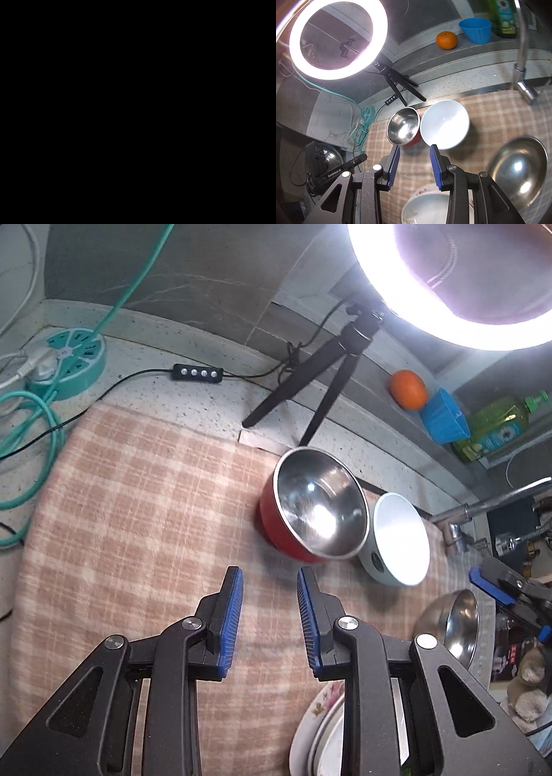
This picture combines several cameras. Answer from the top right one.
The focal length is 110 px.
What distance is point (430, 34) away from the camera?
301 millimetres

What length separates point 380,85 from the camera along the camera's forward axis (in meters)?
0.453

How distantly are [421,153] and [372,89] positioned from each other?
38.5cm

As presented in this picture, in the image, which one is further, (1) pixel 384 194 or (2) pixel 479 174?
(1) pixel 384 194

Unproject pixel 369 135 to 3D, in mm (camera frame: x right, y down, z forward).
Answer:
(-196, 70, 433)

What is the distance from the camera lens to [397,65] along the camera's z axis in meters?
0.415

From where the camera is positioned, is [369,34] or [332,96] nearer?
[369,34]

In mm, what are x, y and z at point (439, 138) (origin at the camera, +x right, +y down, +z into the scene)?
(49, 37, 204)

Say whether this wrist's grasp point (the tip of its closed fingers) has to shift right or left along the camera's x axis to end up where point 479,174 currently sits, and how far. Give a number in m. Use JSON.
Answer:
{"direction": "right", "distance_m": 0.049}

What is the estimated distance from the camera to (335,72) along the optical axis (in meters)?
0.207

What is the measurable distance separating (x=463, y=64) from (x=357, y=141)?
594 millimetres

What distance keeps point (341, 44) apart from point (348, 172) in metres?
0.339

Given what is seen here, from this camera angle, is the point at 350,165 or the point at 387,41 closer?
the point at 350,165

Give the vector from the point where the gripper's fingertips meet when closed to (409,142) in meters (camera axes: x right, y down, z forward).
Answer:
(-0.012, 0.015, 0.108)

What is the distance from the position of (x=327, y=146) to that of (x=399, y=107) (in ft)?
1.869

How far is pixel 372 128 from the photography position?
0.438 metres

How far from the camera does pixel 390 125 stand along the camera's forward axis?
30.6 centimetres

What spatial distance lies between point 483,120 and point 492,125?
0.026 m

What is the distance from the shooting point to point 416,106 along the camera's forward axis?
380 mm

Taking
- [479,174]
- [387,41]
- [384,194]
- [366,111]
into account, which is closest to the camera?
[479,174]

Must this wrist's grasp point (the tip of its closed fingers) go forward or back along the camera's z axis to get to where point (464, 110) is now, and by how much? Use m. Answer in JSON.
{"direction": "forward", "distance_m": 0.058}

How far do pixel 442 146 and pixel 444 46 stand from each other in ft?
0.937

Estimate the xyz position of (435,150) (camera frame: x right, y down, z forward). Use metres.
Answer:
(0.021, 0.030, 0.100)

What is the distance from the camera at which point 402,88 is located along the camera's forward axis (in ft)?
1.450

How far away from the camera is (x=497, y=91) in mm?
203

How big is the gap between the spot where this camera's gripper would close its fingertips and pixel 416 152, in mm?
159

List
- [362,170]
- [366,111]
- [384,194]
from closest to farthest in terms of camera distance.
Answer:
[384,194], [362,170], [366,111]
